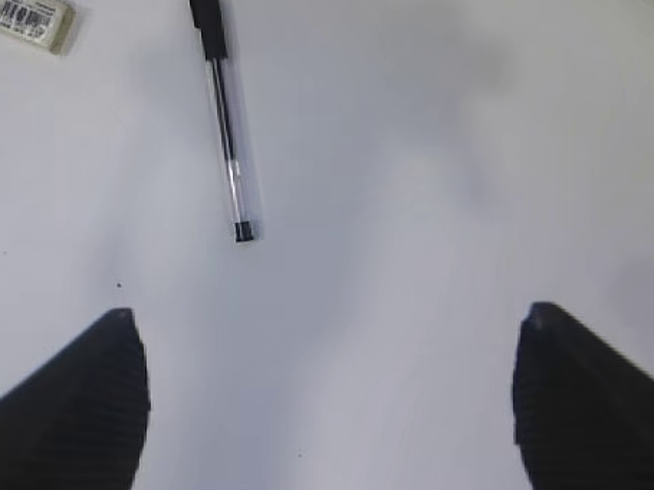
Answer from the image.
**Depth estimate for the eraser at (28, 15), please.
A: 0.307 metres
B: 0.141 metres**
A

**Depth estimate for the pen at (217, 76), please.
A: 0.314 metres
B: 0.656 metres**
A

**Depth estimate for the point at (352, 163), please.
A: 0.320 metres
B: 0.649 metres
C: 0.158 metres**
A

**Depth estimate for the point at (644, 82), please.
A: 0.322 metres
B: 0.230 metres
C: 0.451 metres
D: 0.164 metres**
A

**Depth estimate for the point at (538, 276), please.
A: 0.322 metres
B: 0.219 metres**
A

